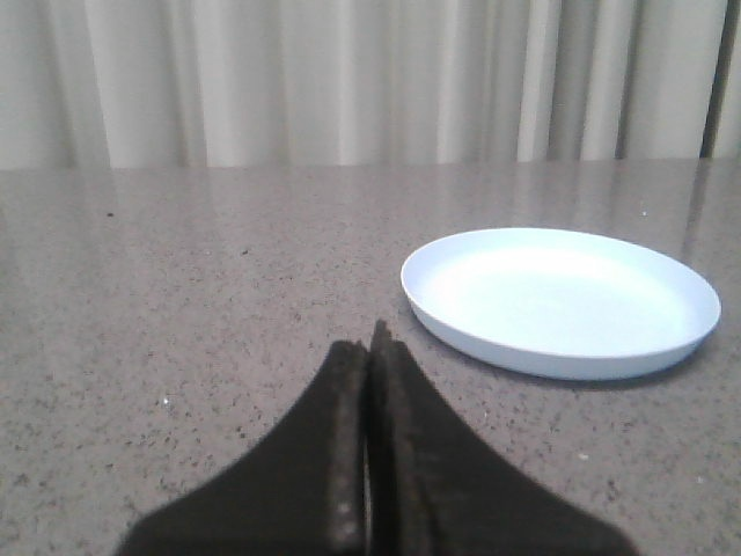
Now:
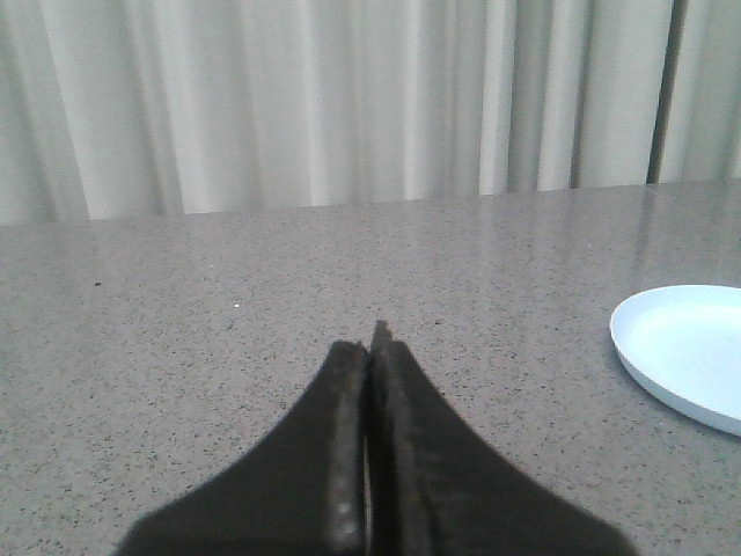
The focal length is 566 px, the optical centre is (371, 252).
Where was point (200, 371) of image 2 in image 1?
[210, 290]
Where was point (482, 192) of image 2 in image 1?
[520, 159]
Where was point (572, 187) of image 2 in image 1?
[619, 157]
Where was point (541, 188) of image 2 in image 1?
[585, 157]
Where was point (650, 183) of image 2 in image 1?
[705, 156]
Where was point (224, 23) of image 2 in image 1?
out of view
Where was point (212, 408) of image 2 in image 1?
[219, 321]
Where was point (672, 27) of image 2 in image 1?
out of view
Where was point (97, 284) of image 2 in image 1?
[111, 217]
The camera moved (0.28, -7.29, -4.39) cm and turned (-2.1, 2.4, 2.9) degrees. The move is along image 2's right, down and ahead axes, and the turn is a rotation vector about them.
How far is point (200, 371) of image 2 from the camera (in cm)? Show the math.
Same point in image 1: (210, 290)
Lens distortion: small
With the camera's turn undone = (210, 290) rotated by (2.1, -2.4, -2.9) degrees = (186, 278)
Parallax in y = 278 - 371 = -93 px
Pixels from centre = 278 - 252 = 26 px
Depth = (focal length × move down - pixels from centre × move ahead) / parallax = (566 × (-7.29) - 26 × (-4.39)) / (-93) = (-4126.14 - (-114.14)) / (-93) = -4012 / (-93) = 43.1 cm
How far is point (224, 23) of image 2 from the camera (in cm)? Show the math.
Same point in image 1: out of view, so can't triangulate
Depth by eye ≈ 70.2 cm
